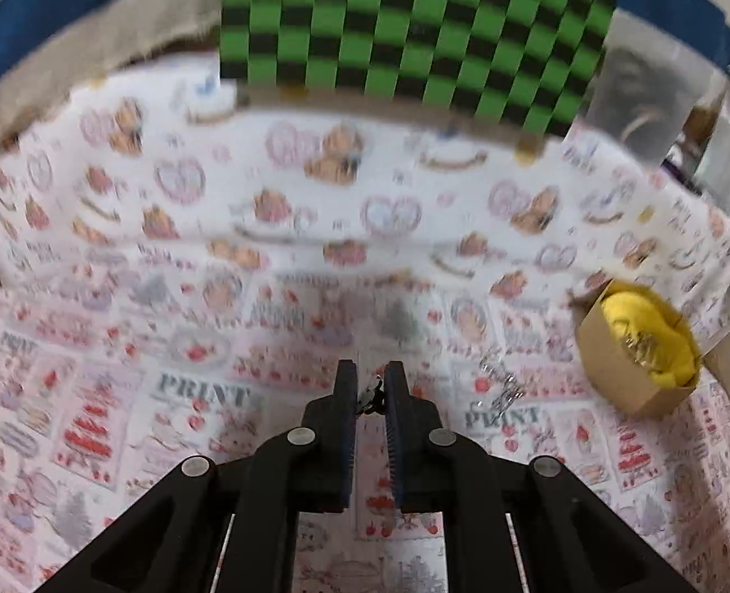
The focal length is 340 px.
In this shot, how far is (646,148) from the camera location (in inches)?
6.83

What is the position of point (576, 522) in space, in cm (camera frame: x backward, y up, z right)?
(-4.8, -4.6, 4.3)

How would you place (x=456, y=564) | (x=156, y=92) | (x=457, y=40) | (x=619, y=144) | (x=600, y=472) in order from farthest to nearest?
(x=619, y=144)
(x=600, y=472)
(x=156, y=92)
(x=457, y=40)
(x=456, y=564)

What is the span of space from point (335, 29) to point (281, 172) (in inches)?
3.43

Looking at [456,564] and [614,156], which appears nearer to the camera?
[456,564]

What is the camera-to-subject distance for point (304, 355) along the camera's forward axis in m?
0.20

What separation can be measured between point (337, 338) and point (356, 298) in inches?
1.42

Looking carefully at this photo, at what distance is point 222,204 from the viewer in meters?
0.19

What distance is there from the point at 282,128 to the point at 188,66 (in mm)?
70

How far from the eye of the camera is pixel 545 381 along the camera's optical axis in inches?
8.26

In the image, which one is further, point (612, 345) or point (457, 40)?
point (612, 345)

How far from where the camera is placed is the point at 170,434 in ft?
0.47

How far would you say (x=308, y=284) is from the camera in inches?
9.21

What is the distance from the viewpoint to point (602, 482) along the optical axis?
0.16m

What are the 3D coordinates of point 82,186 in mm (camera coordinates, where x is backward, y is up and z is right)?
(-171, 75, -200)

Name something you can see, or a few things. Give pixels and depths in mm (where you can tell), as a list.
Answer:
- gold hexagonal box [613,372]: 197 mm
- silvery chain [506,381]

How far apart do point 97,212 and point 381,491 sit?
260mm

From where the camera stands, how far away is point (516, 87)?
0.407 ft
